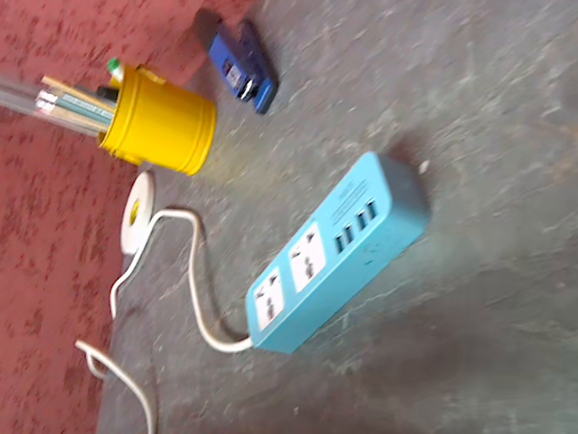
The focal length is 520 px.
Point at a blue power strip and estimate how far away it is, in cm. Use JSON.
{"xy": [369, 220], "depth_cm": 29.9}
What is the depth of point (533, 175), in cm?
24.9
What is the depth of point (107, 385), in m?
0.794
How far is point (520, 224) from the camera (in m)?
0.250
